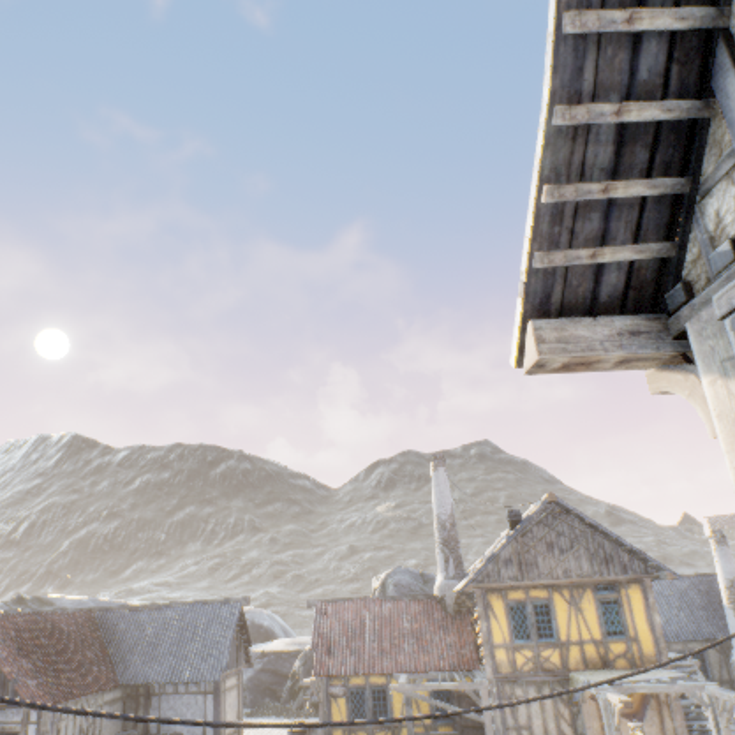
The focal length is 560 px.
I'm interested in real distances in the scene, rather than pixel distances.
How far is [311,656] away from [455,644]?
12.3 metres

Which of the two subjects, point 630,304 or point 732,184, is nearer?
point 732,184

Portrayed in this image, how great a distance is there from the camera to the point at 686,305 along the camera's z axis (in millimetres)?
3279

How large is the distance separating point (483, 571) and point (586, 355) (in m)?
18.6

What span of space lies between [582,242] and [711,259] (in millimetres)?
623

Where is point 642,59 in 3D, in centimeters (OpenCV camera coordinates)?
(136, -153, 307)

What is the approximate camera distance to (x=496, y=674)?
19.0 m

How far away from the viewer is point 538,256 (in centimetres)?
328

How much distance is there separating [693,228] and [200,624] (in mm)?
25565

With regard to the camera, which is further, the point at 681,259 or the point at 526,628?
the point at 526,628

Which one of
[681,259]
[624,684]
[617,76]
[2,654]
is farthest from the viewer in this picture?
[2,654]

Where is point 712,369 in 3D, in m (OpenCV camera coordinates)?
(1.72, 0.03, 2.99)

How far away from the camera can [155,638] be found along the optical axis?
23345 millimetres

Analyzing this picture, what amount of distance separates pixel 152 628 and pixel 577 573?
58.9 feet

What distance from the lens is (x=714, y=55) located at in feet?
10.1

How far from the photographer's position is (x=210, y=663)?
2203cm

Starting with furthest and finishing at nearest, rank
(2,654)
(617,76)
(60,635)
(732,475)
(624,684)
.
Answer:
(60,635), (2,654), (624,684), (617,76), (732,475)

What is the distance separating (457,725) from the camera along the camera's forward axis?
21.1 metres

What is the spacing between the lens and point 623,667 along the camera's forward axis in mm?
18852

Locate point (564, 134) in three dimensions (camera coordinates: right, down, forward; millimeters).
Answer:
(1012, -1198, 3128)

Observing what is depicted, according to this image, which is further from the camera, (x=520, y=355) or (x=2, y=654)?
(x=2, y=654)

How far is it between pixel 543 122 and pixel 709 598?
34.8 meters

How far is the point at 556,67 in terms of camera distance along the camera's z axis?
119 inches
